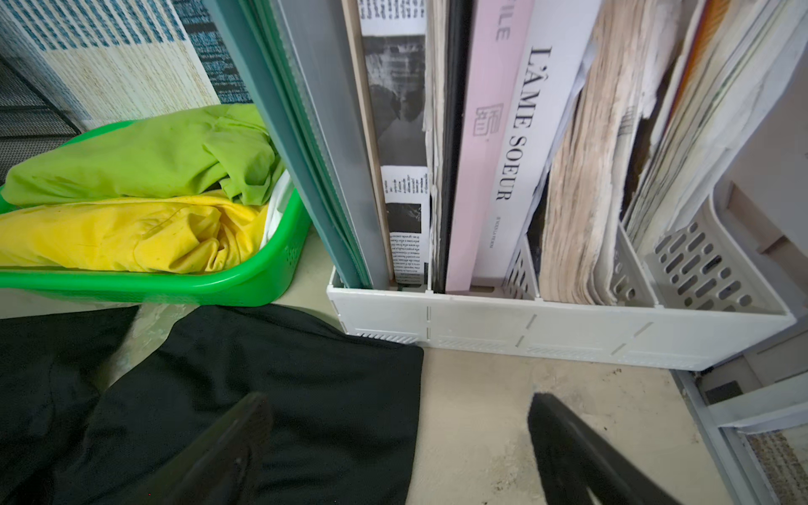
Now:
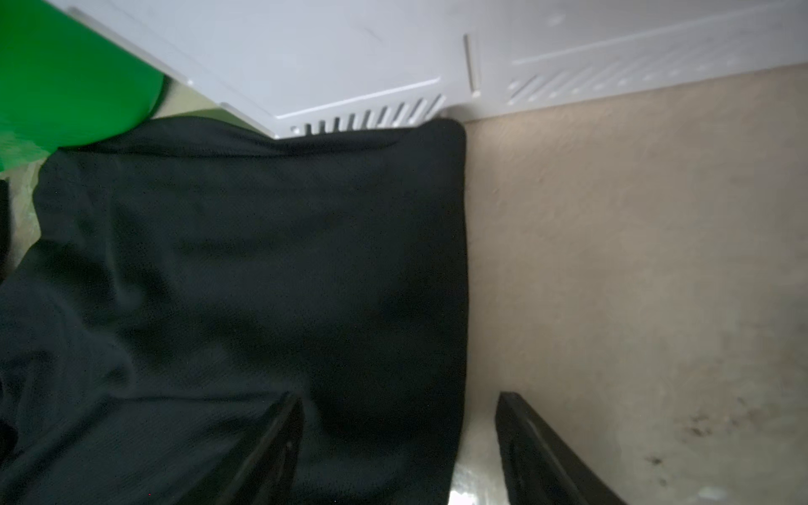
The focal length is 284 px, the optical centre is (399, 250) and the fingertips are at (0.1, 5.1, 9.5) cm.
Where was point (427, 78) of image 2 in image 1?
[413, 332]
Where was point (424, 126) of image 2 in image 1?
[409, 345]
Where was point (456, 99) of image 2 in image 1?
[421, 339]
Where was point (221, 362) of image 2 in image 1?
[288, 441]
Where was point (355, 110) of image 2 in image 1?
[384, 334]
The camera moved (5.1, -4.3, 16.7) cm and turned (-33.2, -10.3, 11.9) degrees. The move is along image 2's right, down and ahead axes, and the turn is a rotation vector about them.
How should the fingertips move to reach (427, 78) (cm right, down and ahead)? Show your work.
Match in image 1: (413, 332)
Lens distortion: small, but non-square pixels can throw off triangulation
Depth by eye ≈ 8.5 cm
Right of the camera ≈ 0.8 cm
Down from the camera ≈ -4.8 cm
From the fingertips = (right, down, depth) − fingertips = (0.8, -4.8, 8.5) − (0.1, 5.1, 9.5) = (0.7, -9.9, -1.0) cm
Would the fingertips close on that exact spot? no
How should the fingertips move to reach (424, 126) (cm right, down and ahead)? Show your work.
Match in image 1: (409, 345)
Lens distortion: small, but non-square pixels can throw off triangulation
Depth by eye ≈ 10.5 cm
Right of the camera ≈ 0.9 cm
Down from the camera ≈ -4.3 cm
From the fingertips = (right, down, depth) − fingertips = (0.9, -4.3, 10.5) − (0.1, 5.1, 9.5) = (0.8, -9.4, 1.0) cm
Would the fingertips close on that exact spot? no
